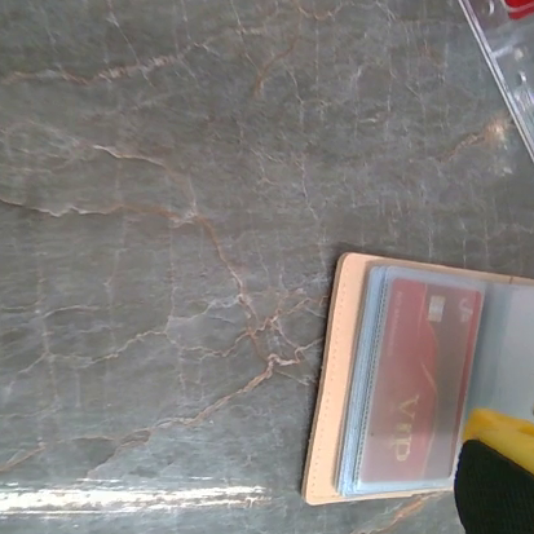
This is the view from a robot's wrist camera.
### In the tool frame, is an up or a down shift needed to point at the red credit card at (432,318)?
Down

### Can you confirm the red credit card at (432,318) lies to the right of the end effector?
Yes

